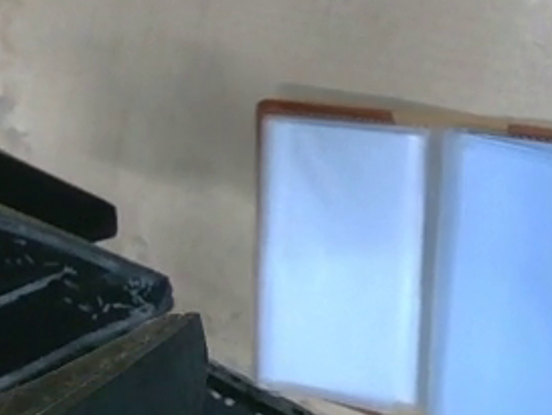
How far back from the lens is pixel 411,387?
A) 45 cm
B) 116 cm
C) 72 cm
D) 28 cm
D)
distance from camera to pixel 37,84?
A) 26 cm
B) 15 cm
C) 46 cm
C)
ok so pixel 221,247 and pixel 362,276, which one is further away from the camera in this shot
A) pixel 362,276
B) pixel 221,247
B)
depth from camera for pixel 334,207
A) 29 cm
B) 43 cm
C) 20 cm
A)
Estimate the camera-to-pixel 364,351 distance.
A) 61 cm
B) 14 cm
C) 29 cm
C)
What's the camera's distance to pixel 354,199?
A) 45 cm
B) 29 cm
B)
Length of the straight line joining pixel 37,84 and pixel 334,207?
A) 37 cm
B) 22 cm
B)
